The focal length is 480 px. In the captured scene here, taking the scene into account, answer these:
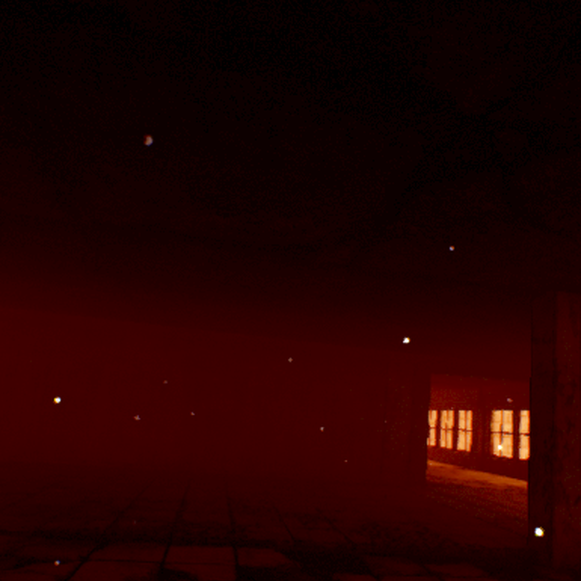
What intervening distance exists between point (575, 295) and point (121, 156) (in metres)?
4.53

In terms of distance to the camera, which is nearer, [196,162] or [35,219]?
[196,162]

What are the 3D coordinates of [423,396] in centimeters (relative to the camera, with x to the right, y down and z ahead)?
(274, 218, 964)

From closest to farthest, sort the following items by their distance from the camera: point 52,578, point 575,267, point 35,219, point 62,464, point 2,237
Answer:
point 52,578, point 575,267, point 35,219, point 2,237, point 62,464

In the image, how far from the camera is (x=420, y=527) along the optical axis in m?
5.17

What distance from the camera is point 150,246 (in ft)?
16.0

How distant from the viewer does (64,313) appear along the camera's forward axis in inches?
351

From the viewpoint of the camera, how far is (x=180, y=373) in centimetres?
905

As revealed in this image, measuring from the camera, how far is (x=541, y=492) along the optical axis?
15.1ft

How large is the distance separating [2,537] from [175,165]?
325 centimetres

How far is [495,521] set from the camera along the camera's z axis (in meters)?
5.90

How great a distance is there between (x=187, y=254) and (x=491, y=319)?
159 inches

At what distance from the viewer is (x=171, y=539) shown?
13.3 feet

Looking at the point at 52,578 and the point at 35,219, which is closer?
the point at 52,578

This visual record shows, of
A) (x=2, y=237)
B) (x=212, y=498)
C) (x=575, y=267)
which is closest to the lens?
(x=575, y=267)

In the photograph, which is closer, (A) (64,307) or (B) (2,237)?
(B) (2,237)

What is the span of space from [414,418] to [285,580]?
6.55m

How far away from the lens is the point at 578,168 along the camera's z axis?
2848 mm

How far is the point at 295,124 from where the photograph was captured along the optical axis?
2856 mm

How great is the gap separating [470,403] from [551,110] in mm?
15140

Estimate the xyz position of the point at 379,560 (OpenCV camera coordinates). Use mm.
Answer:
(806, 2438, 4063)

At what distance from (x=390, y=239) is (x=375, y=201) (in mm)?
545

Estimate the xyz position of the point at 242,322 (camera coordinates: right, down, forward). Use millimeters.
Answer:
(-807, 564, 8211)
